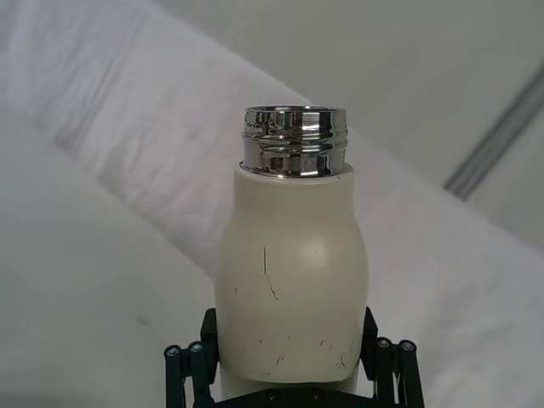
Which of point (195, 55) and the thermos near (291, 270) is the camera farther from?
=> point (195, 55)
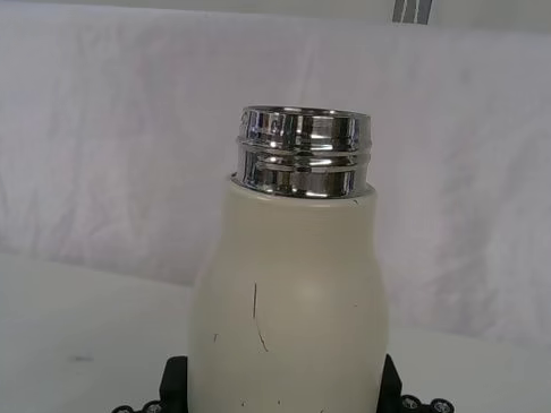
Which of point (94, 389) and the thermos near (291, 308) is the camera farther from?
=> point (94, 389)
